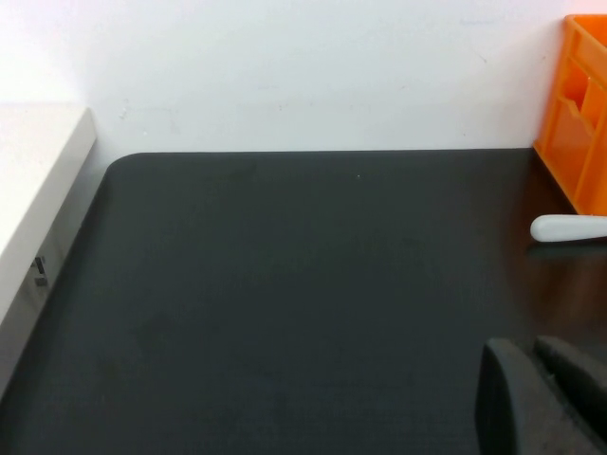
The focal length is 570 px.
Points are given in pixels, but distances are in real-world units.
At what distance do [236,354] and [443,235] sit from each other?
0.197 meters

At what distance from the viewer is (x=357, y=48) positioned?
20.19 inches

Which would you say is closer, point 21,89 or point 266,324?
point 266,324

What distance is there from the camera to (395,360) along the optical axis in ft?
1.189

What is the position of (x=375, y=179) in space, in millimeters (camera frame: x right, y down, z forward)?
(69, -51, 526)

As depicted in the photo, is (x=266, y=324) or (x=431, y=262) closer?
(x=266, y=324)

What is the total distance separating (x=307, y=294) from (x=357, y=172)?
0.170 metres

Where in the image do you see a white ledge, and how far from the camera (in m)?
[38,190], 0.452 m

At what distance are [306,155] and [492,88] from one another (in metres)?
0.183

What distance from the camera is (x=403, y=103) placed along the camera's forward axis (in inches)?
21.41

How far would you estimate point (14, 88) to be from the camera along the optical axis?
0.539 meters

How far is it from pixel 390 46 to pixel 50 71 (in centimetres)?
30.9

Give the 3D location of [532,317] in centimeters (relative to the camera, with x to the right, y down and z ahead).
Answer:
(15.7, 5.6, 39.1)

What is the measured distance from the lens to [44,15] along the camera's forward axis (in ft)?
1.635

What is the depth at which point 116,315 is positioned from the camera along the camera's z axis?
15.53 inches

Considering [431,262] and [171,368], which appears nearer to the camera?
[171,368]

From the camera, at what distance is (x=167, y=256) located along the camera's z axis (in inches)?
17.43

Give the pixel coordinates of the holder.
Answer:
(579,123)

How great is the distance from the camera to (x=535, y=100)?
54.3cm
